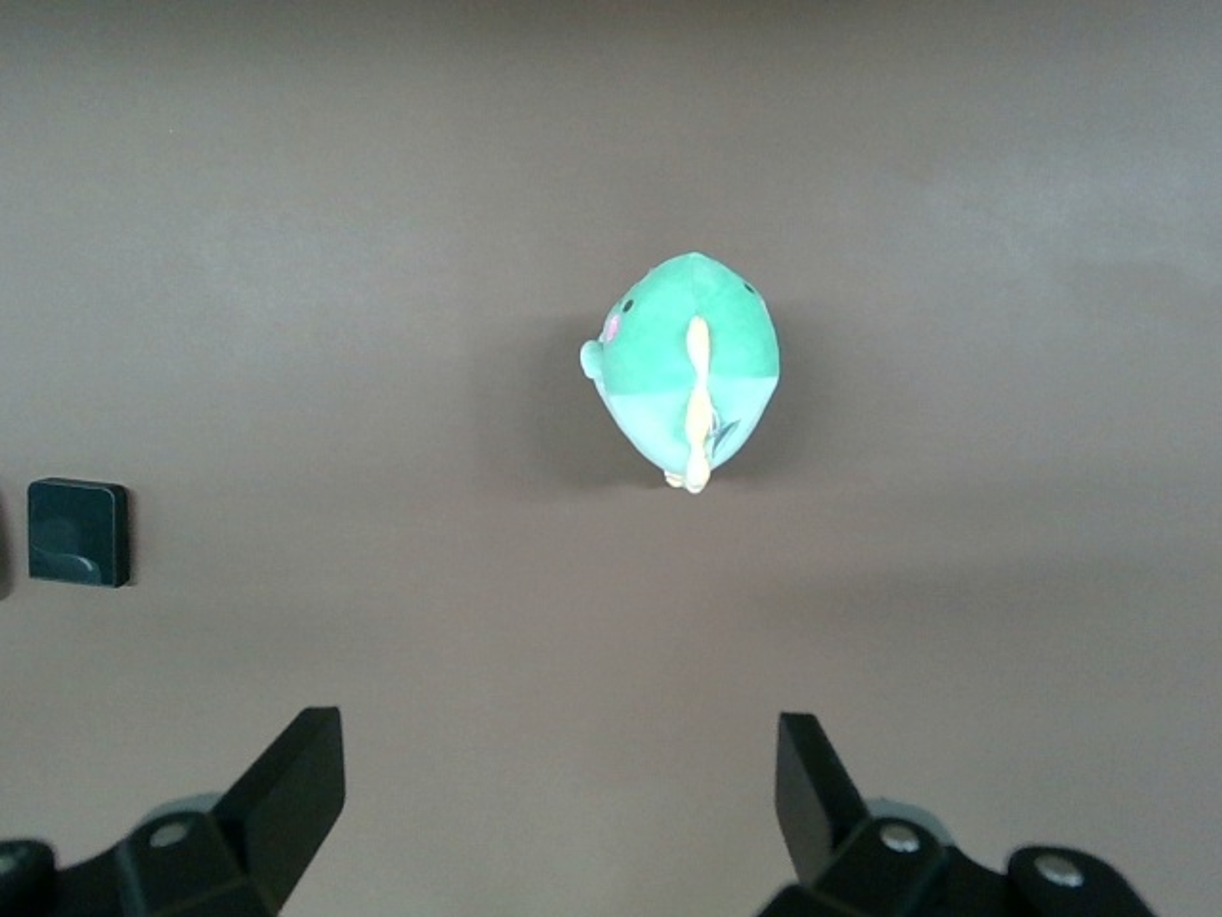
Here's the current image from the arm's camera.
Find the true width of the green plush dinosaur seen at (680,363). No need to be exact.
About 0.11 meters across.
